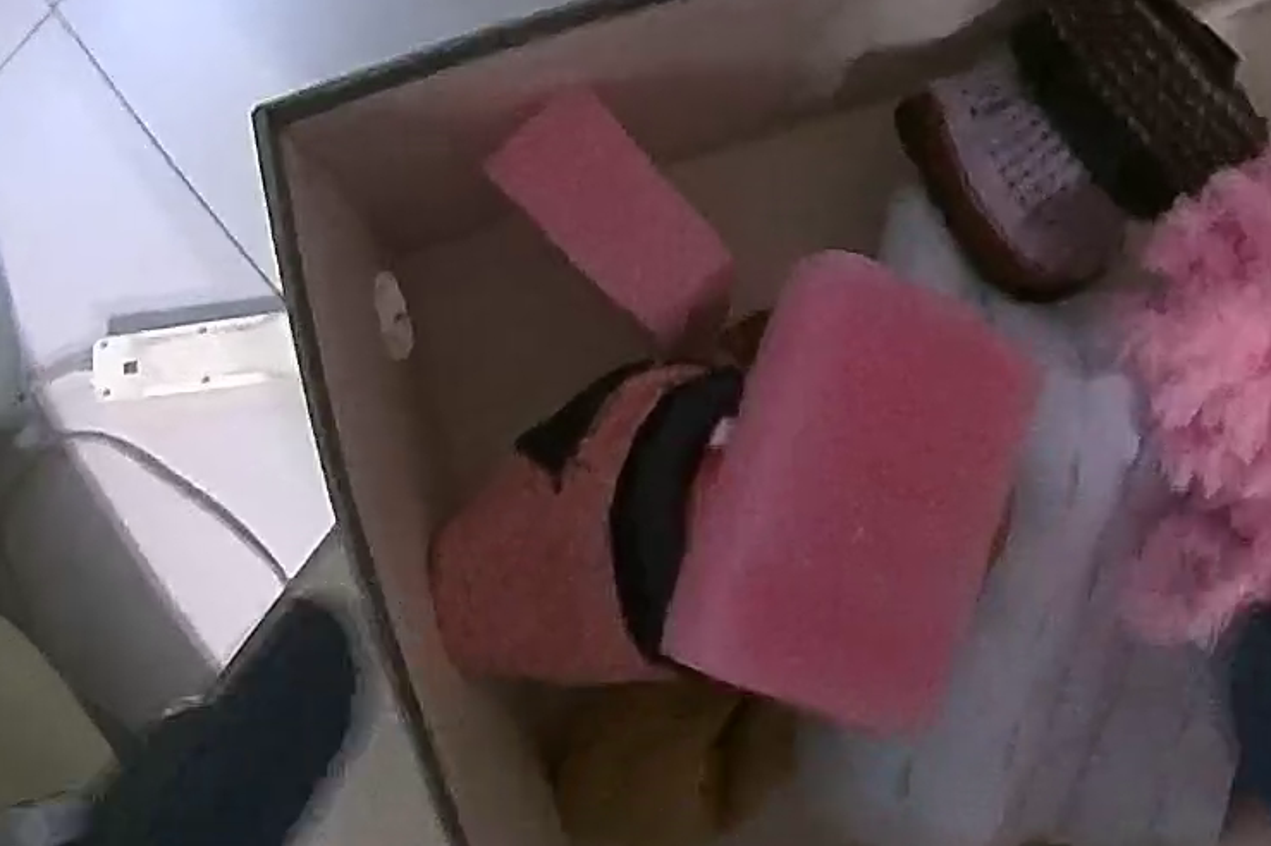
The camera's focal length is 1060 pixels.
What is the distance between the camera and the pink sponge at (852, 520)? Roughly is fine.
Approx. 15 centimeters
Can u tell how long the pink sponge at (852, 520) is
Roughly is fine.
Approx. 6 centimeters
